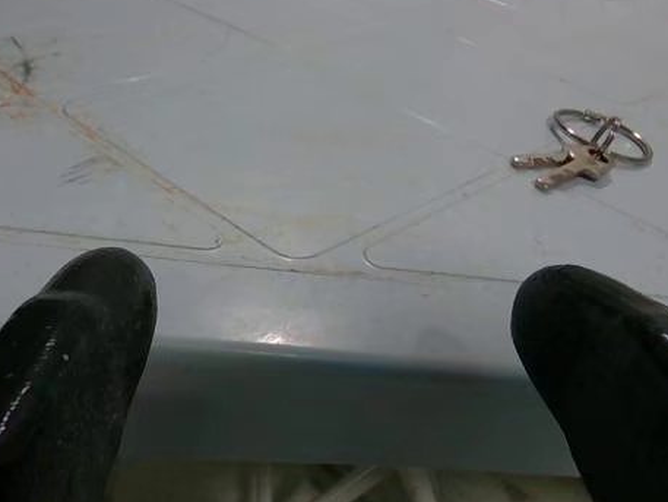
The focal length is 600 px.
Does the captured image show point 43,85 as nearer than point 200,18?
Yes

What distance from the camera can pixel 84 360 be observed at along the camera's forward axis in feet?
0.224

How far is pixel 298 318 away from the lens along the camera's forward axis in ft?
0.456

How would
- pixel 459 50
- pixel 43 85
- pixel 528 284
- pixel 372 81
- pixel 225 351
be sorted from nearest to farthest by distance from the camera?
pixel 528 284 → pixel 225 351 → pixel 43 85 → pixel 372 81 → pixel 459 50

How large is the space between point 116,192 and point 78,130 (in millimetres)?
36

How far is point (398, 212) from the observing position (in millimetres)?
181

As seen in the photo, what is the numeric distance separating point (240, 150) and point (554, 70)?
204 millimetres

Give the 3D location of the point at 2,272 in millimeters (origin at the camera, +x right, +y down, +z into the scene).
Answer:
(-76, 5, 129)

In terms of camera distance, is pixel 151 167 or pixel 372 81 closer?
pixel 151 167

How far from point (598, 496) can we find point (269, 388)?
72mm

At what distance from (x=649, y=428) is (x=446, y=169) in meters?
0.145

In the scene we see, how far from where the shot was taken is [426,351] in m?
0.139

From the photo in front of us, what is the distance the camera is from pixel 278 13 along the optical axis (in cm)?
30.3

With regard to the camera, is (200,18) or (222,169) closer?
(222,169)

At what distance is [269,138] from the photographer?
201mm

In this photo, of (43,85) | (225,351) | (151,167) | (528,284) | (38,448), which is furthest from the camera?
(43,85)

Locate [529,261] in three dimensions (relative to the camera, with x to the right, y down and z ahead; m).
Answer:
(0.057, 0.003, 0.175)

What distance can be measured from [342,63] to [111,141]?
0.409ft

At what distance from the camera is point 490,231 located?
18.3 centimetres

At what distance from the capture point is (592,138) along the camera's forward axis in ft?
0.798

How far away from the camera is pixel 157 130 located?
0.190 metres

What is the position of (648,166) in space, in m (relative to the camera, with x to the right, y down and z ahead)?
(0.127, -0.034, 0.243)

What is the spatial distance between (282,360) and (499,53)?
252 mm
